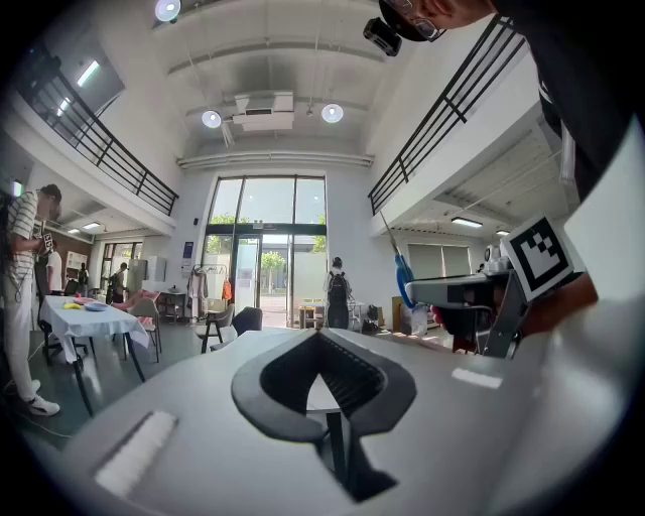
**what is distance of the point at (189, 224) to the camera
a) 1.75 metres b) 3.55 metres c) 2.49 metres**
b) 3.55 metres

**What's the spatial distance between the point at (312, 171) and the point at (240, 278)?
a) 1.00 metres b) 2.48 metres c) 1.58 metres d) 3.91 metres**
d) 3.91 metres

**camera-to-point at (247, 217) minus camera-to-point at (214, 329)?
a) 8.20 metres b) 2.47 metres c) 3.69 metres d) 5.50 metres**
b) 2.47 metres

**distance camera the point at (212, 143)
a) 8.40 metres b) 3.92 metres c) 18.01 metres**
b) 3.92 metres

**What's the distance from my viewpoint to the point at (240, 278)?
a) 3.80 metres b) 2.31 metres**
a) 3.80 metres

